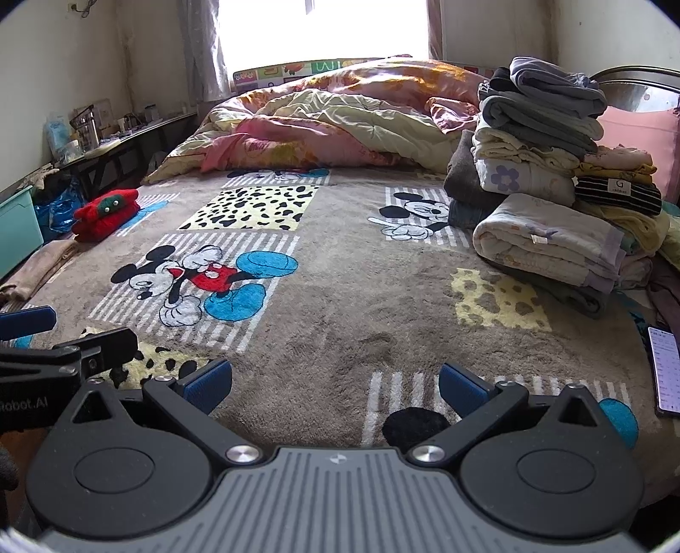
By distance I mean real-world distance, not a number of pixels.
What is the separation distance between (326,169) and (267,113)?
1.394 ft

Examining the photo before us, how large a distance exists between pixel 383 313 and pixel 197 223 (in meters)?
0.52

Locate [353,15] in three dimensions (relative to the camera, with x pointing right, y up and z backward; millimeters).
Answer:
(101, 1630, -1379)

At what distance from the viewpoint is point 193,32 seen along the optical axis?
1.36 metres

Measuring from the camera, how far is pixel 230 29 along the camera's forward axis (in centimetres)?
145.7

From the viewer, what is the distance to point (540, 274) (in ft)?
1.33

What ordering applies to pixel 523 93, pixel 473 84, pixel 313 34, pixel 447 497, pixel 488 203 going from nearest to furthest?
1. pixel 447 497
2. pixel 523 93
3. pixel 488 203
4. pixel 473 84
5. pixel 313 34

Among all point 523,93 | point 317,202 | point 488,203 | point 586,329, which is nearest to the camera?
point 586,329

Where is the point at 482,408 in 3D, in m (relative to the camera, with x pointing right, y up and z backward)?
(0.038, -0.032, -0.073)

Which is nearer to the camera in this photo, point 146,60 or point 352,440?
point 352,440

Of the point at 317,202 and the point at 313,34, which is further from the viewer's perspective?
the point at 313,34

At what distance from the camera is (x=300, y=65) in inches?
61.10

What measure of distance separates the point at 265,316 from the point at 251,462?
0.38 metres

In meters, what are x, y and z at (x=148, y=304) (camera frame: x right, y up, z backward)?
(-0.310, -0.028, -0.454)

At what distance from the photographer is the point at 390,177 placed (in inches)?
33.06

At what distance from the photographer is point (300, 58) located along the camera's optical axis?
156.9 cm

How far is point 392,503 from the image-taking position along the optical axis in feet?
0.14

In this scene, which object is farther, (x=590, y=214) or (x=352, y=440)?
(x=590, y=214)

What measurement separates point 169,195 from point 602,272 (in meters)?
1.13

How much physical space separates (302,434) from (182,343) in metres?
0.21

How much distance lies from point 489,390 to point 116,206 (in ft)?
3.10

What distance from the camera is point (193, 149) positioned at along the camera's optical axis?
106.0 centimetres

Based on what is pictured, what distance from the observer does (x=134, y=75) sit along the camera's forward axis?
1.64 m
